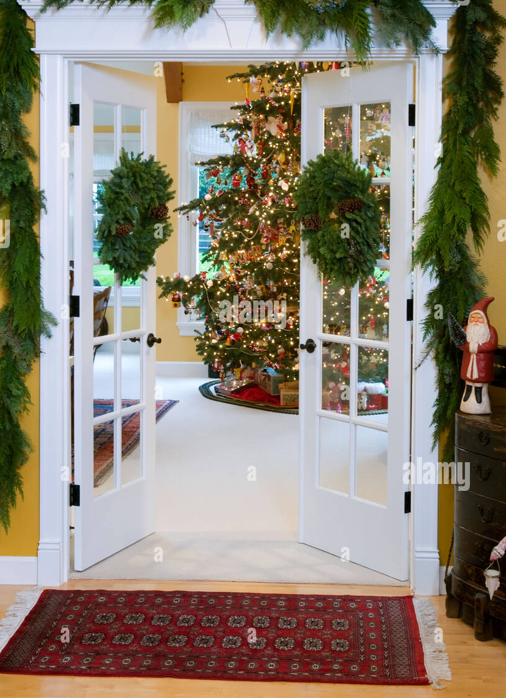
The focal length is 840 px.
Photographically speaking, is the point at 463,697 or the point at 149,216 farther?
the point at 149,216

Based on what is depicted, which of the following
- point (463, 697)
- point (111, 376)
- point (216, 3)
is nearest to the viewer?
point (463, 697)

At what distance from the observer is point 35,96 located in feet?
11.5

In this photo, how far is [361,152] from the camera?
12.2ft

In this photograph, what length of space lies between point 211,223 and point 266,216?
0.73 m

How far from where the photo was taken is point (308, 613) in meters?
3.37

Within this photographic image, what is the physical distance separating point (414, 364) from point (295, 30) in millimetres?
1465

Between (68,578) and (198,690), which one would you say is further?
(68,578)

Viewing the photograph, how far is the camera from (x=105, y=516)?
12.9 feet

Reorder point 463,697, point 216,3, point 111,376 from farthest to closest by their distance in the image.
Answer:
point 111,376 > point 216,3 > point 463,697

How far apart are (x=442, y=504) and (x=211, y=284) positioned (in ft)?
12.9

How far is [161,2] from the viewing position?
3.38 meters

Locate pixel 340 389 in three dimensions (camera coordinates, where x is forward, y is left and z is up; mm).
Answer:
(3908, -405, -189)

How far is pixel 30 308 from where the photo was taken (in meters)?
3.54

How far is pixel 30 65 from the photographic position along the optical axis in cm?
347

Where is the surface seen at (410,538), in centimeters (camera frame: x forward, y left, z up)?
(372, -70, -84)

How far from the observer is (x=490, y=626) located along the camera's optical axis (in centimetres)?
317

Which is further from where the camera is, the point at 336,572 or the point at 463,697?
the point at 336,572

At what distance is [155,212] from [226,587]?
173 cm

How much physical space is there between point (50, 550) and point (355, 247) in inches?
73.6

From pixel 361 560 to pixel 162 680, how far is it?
1319mm

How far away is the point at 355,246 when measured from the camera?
367cm

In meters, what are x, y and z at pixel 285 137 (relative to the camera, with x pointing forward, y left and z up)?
(6.41, -0.25, 1.62)
